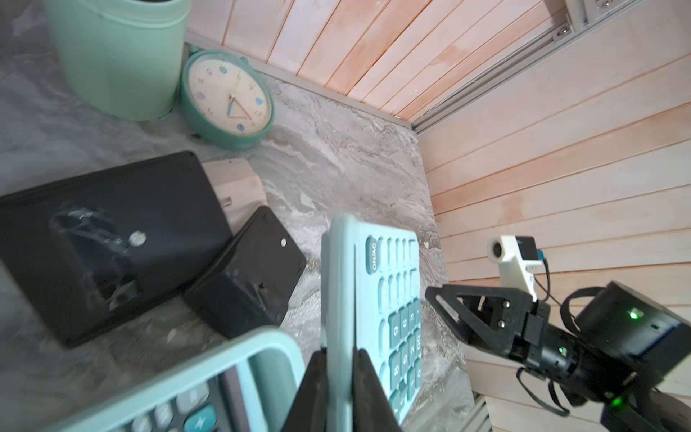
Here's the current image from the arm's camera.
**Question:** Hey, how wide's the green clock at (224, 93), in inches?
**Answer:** 4.8

